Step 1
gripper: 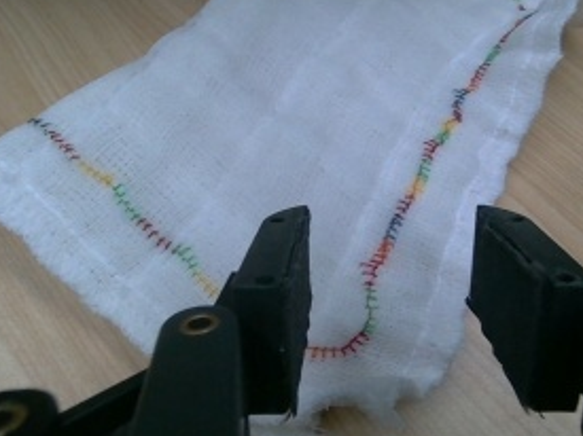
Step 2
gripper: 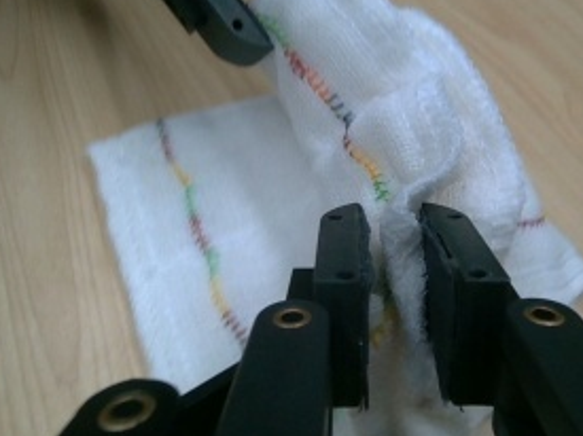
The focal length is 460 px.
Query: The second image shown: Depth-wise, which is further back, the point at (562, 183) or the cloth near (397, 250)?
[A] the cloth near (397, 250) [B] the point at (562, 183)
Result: [B]
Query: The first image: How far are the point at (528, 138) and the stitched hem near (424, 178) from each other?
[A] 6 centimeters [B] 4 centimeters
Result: [A]
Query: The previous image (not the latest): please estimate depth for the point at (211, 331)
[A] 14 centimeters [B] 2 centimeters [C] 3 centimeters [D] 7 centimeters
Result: [D]
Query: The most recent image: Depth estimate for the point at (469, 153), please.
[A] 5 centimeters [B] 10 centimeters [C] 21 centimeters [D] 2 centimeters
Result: [B]
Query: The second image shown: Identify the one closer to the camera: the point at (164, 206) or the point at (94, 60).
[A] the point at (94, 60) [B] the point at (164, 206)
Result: [B]
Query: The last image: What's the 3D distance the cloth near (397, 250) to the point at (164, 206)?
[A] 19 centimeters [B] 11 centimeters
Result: [B]
